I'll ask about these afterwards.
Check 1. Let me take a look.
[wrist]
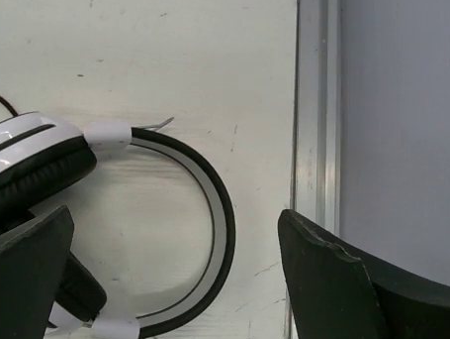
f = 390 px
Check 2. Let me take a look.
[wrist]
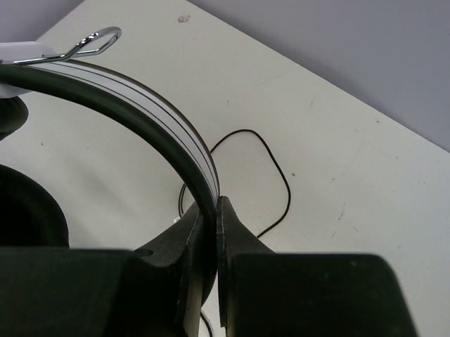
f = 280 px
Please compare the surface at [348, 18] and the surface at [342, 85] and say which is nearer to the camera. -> surface at [348, 18]
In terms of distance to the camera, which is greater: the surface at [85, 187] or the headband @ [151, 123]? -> surface at [85, 187]
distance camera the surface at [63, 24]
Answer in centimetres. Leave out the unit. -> 70.6
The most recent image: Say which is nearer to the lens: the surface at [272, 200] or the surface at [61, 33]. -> surface at [272, 200]
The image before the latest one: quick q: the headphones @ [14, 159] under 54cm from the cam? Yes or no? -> yes
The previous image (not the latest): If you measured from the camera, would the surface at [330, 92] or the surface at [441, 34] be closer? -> surface at [441, 34]
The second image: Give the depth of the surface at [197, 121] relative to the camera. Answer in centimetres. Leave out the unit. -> 58.0
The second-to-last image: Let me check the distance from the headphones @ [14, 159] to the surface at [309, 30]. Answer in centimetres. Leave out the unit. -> 29.6
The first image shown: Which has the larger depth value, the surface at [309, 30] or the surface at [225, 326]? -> surface at [309, 30]
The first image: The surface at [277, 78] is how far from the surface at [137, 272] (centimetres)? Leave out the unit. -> 21.2
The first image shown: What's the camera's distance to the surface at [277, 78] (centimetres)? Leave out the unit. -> 36.3
